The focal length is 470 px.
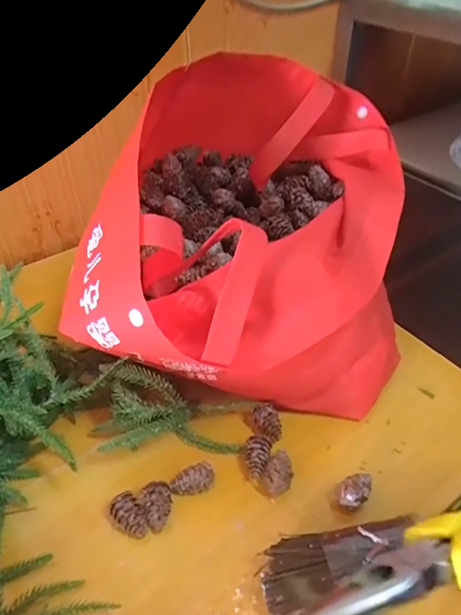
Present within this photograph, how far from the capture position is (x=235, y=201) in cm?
51.1

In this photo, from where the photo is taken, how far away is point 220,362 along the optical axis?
32.5 cm

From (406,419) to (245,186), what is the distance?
0.958ft

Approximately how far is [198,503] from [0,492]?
0.152 metres

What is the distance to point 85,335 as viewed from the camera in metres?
0.350

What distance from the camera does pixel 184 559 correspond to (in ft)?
1.135

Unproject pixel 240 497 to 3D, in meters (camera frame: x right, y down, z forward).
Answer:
(0.008, 0.153, 0.382)

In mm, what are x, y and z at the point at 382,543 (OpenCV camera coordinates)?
(104, 162, 325)

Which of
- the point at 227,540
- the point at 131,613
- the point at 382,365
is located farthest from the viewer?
the point at 382,365

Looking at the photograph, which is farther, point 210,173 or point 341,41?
point 341,41

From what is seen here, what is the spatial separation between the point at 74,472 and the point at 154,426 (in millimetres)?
80

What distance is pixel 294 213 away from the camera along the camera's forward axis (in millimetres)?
482

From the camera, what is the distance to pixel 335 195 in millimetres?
482

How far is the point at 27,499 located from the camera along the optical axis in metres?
0.377

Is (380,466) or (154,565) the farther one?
(380,466)

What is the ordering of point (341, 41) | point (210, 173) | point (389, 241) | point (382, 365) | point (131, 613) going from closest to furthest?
point (131, 613)
point (389, 241)
point (382, 365)
point (210, 173)
point (341, 41)

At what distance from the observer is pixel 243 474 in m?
0.394

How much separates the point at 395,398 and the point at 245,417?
0.144 m

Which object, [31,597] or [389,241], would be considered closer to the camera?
[31,597]

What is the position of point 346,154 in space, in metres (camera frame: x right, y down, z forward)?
(0.128, -0.169, 0.520)

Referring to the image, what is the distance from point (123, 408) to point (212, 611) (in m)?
0.157

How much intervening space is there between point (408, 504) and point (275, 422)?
122 millimetres

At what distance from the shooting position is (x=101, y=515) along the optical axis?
373 mm
